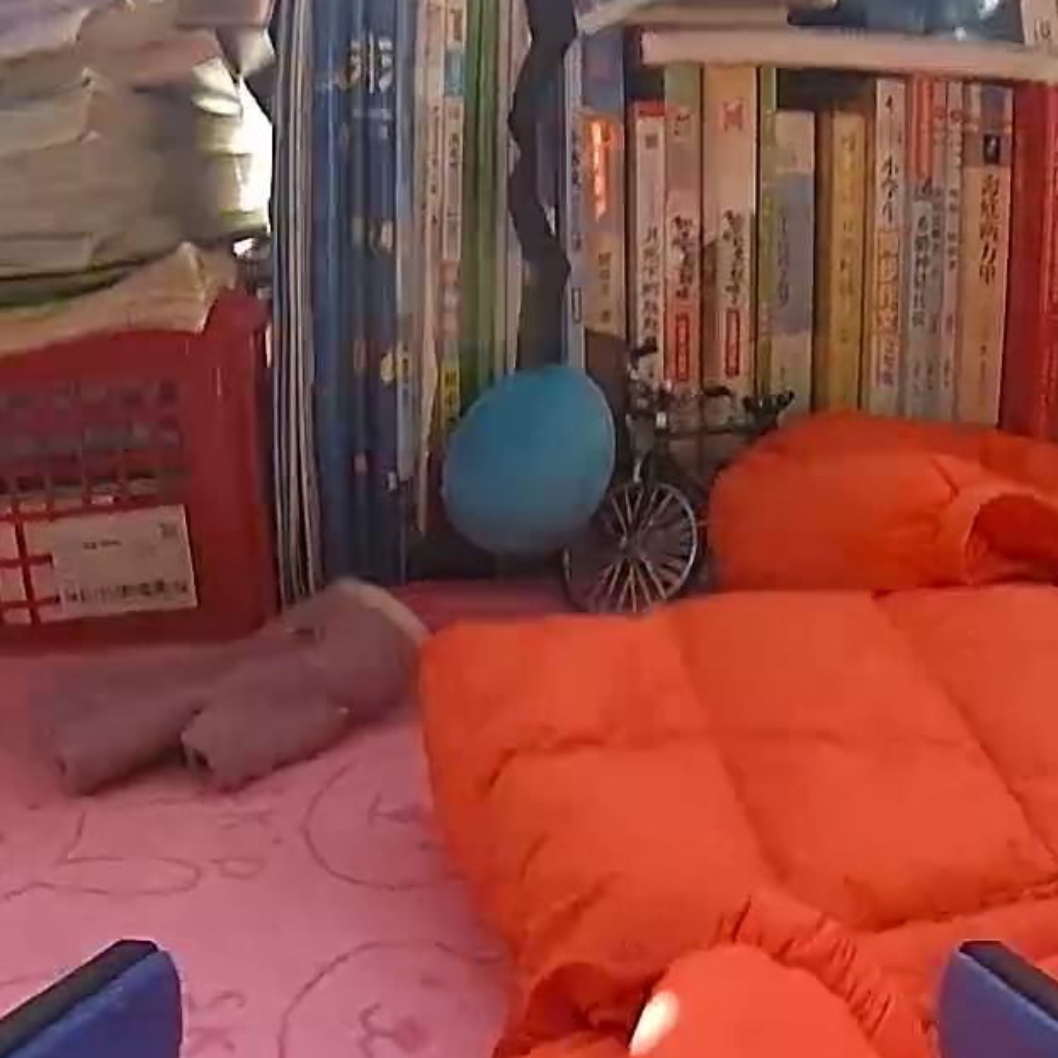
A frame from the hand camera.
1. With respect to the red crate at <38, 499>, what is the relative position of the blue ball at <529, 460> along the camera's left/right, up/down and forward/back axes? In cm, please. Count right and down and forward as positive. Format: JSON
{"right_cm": 19.8, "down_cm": -1.3, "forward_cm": 1.4}
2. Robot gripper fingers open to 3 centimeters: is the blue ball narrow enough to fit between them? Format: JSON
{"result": false}
